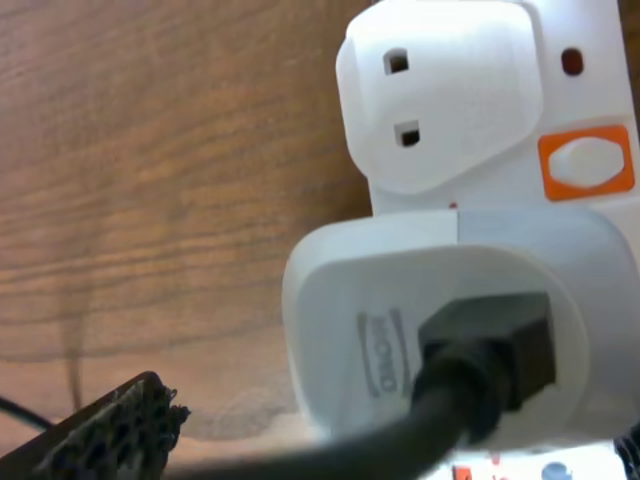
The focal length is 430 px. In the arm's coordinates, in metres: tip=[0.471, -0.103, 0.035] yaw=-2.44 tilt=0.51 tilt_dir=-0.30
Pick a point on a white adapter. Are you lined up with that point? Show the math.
White adapter: at (376, 288)
Spot straight below the gripper: (368, 396)
Gap right in the picture: about 0.006 m
Gap up in the picture: about 0.026 m
Picture right, in the arm's axes = (cos(yaw), sin(yaw)) = (cos(-2.44), sin(-2.44)) = (-0.764, -0.645)
Picture up, in the arm's axes = (-sin(yaw), cos(yaw)) = (0.645, -0.764)
Move = gap right * picture right + gap up * picture up = 0.006 * (-0.764, -0.645) + 0.026 * (0.645, -0.764) = (0.012, -0.024) m
Goal = tip + move = (0.471, -0.103) + (0.012, -0.024) = (0.483, -0.127) m
Distance to move = sqrt(0.012^2 + (-0.024)^2) = 0.027 m
Lined up (within 0.02 m)? 0.027 >= 0.02, so no
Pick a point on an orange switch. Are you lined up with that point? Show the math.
Orange switch: at (587, 159)
Spot straight below the gripper: (368, 396)
Gap right in the picture: about 0.047 m
Gap up in the picture: about 0.053 m
Picture right, in the arm's axes = (cos(yaw), sin(yaw)) = (cos(-2.44), sin(-2.44)) = (-0.764, -0.645)
Picture up, in the arm's axes = (-sin(yaw), cos(yaw)) = (0.645, -0.764)
Move = gap right * picture right + gap up * picture up = 0.047 * (-0.764, -0.645) + 0.053 * (0.645, -0.764) = (-0.002, -0.071) m
Goal = tip + move = (0.471, -0.103) + (-0.002, -0.071) = (0.469, -0.174) m
Distance to move = sqrt((-0.002)^2 + (-0.071)^2) = 0.071 m
Lined up (within 0.02 m)? 0.071 >= 0.02, so no
